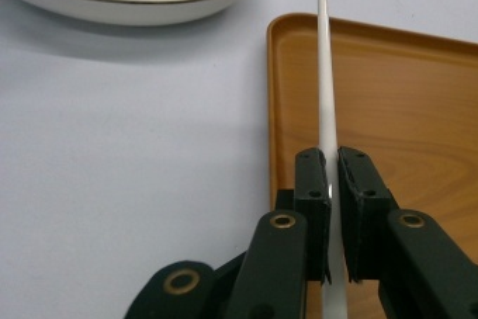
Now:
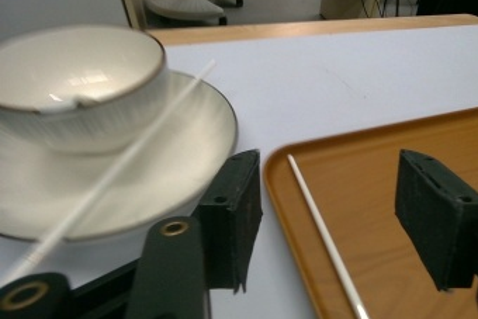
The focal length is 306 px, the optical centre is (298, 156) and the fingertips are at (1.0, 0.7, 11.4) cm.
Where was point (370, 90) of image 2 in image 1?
[422, 11]
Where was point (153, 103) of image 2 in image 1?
out of view
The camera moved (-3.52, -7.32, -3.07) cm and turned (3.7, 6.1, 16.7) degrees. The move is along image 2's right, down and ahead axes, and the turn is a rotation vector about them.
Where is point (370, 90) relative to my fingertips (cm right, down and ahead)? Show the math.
Same point in image 1: (422, 11)
Lens distortion: small
With the camera's turn undone = (422, 11) rotated by (-3.7, -6.1, -16.7) degrees = (342, 15)
Parallax in y = 15 − 90 = -75 px
Pixels from centre = 15 − 156 = -141 px
Depth = (focal length × move down − pixels from centre × move ahead) / parallax = (306 × (-7.32) − (-141) × (-3.07)) / (-75) = (-2239.92 − 432.87) / (-75) = -2672.79 / (-75) = 35.6 cm
Right of the camera = (x − centre x) × depth / focal length = (370 − 298) × 35.6 / 306 = 8.4 cm
Down from the camera = (y − centre y) × depth / focal length = (90 − 156) × 35.6 / 306 = -7.7 cm
Offset = (right, down, depth) − fingertips = (8.4, -7.7, 35.6) − (1.0, 0.7, 11.4) = (7.4, -8.4, 24.2) cm
If I closed now, would that point be between the fingertips? no
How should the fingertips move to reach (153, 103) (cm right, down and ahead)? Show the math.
Same point in image 1: out of view, so can't triangulate
Depth ≈ 21.3 cm
Right of the camera = (x − centre x) × depth / focal length = (153 − 298) × 21.3 / 306 = -10.1 cm
Down from the camera = (y − centre y) × depth / focal length = (103 − 156) × 21.3 / 306 = -3.7 cm
Offset = (right, down, depth) − fingertips = (-10.1, -3.7, 21.3) − (1.0, 0.7, 11.4) = (-11.1, -4.4, 9.9) cm
If I closed now, would that point be between the fingertips? no
